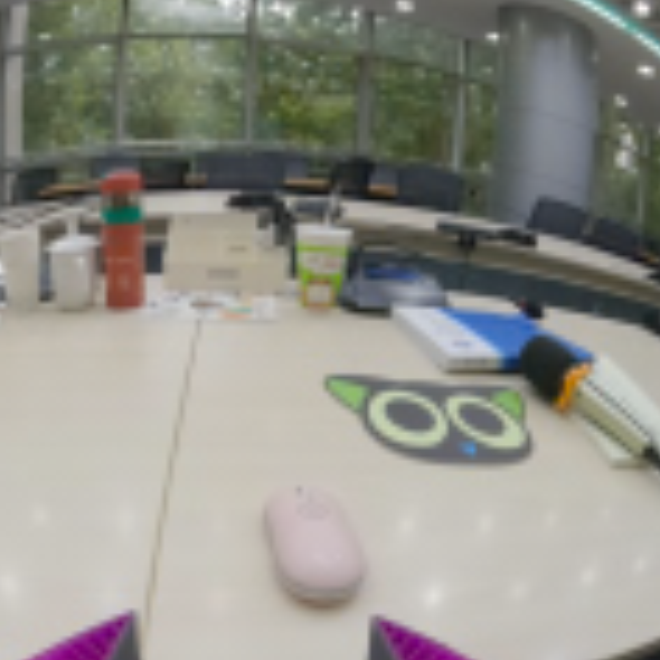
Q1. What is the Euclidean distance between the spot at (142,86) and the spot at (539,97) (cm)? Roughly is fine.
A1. 388 centimeters

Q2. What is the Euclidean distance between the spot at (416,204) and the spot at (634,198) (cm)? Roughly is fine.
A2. 397 centimeters

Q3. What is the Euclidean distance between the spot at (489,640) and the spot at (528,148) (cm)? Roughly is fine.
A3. 435 centimeters

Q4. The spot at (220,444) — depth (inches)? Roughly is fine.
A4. 17 inches

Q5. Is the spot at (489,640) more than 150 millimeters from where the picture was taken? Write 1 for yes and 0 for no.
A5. 1

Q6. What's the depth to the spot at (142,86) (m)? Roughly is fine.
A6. 4.54 meters

